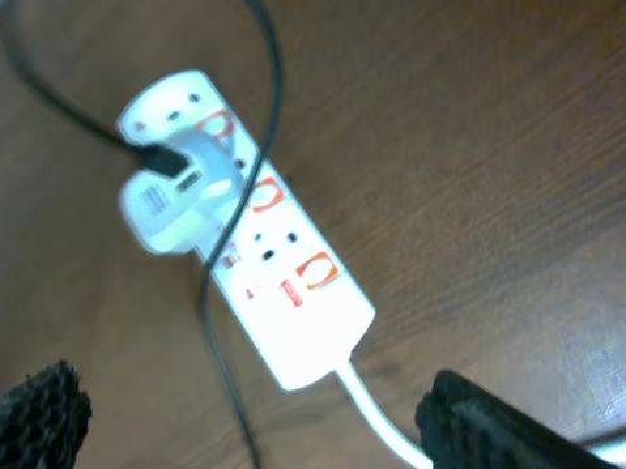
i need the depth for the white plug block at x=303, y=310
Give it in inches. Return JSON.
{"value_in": 9.3}
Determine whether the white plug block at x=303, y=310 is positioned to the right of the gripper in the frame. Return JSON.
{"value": true}
